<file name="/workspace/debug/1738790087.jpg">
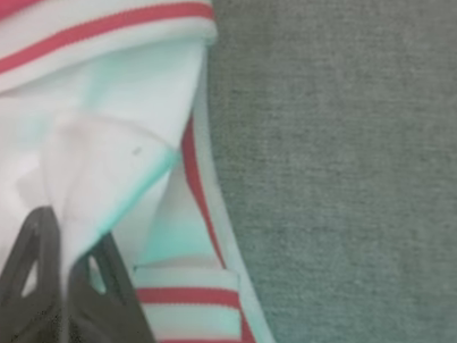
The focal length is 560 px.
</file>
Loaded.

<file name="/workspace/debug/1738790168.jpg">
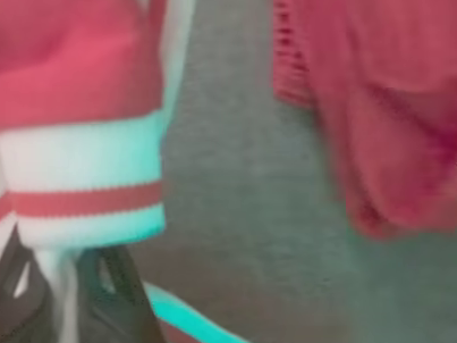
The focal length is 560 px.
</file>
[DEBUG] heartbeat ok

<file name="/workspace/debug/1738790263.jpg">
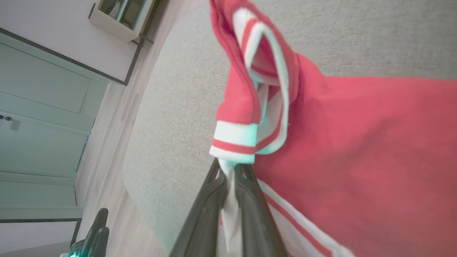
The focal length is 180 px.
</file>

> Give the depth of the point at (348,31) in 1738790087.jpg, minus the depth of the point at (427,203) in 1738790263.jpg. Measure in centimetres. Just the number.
7.9
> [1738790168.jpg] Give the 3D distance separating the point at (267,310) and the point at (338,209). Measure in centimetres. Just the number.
3.4
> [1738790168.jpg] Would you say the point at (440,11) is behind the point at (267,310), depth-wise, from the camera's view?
No.
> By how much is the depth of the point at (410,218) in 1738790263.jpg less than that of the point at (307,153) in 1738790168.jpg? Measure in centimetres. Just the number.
7.9
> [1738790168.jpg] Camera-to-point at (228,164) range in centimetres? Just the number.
17.0
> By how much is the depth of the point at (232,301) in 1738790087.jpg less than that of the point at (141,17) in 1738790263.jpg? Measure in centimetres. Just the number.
142.6
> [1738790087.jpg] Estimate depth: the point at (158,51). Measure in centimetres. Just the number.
12.5
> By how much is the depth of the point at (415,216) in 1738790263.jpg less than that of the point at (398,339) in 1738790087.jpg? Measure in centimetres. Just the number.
5.3
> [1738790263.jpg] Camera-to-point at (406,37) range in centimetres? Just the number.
11.3
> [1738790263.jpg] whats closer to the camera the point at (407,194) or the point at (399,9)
point at (407,194)
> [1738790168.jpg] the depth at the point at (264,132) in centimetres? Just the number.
17.2
